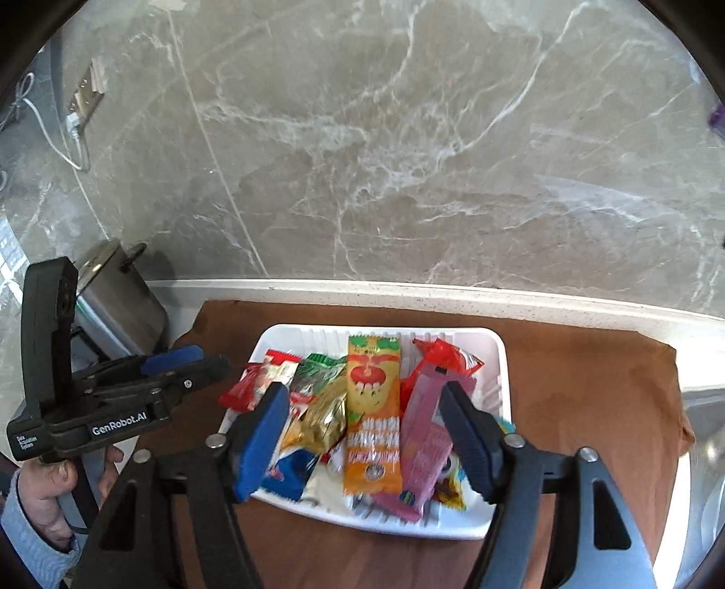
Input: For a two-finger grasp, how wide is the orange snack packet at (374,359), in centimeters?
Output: 3.8 cm
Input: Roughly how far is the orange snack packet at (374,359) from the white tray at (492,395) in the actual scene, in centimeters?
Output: 11.8 cm
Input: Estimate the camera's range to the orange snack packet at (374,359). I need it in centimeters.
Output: 21.7 cm
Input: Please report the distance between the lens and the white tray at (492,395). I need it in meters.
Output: 0.228 m
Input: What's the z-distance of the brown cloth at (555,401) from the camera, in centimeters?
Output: 21.7 cm
